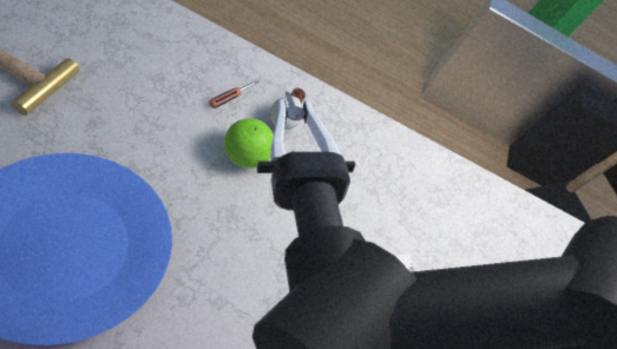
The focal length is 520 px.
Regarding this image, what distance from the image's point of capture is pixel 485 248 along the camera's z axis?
3.069ft

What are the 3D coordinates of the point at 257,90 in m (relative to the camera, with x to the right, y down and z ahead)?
(-0.092, -0.155, 0.952)

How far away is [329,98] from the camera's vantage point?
39.36 inches

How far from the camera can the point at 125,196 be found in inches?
29.80

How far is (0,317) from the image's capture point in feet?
2.06

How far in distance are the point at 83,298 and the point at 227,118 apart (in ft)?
1.20

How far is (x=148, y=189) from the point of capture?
0.76 metres

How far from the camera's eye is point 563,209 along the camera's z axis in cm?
148.1

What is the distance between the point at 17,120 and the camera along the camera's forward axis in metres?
0.78

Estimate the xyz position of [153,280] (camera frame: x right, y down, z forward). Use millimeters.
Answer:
(-204, 140, 701)

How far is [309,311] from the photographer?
35.6cm

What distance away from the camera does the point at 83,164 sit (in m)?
0.75

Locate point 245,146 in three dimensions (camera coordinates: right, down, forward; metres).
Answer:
(-0.095, -0.043, 0.801)
